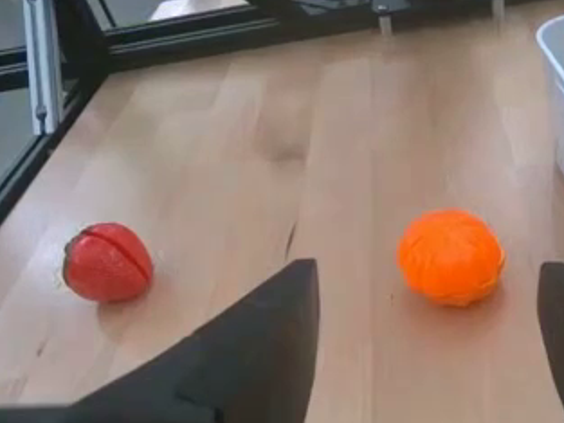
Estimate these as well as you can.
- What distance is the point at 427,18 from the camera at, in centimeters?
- 54.4 centimeters
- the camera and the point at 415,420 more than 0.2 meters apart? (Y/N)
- Y
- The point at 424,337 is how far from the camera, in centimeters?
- 28.5 centimeters
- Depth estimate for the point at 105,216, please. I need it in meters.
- 0.443 meters
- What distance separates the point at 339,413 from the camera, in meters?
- 0.270 meters
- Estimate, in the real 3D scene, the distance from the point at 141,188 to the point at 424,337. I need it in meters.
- 0.259 meters
